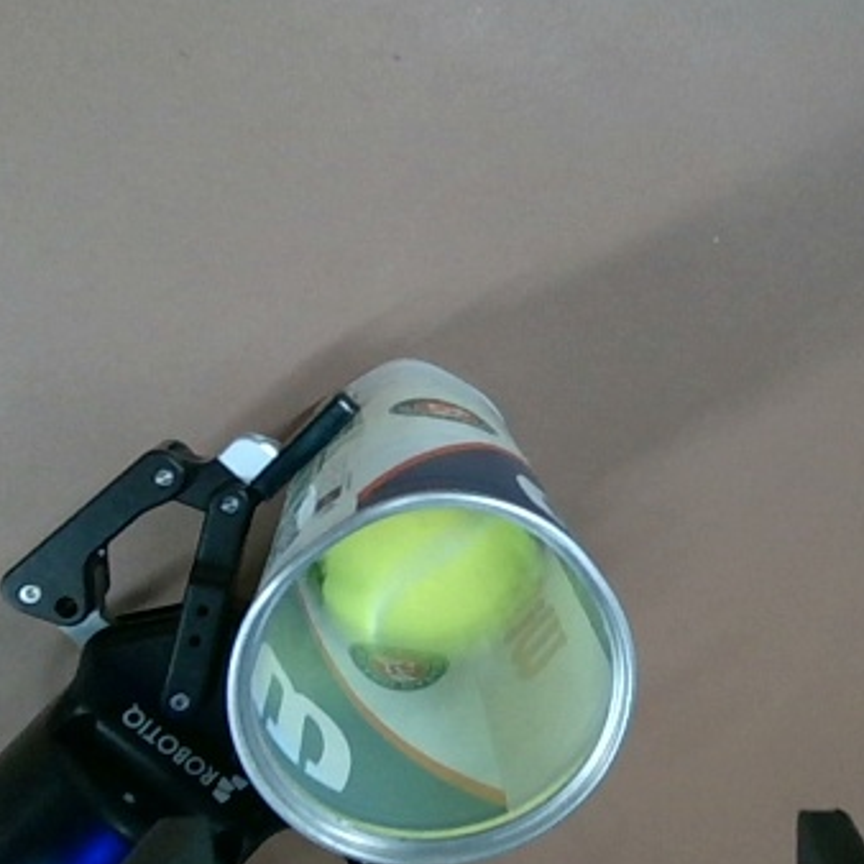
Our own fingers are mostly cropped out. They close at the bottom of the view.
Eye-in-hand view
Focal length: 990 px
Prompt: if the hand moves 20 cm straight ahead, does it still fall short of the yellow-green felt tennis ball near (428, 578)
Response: No

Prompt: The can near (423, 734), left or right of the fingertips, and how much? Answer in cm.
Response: 2.5 left

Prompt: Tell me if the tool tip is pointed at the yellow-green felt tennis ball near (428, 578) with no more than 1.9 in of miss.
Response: Yes

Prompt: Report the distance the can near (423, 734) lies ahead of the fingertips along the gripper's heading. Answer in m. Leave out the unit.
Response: 0.073

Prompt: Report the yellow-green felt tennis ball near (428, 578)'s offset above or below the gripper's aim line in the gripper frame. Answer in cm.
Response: 2.2 up

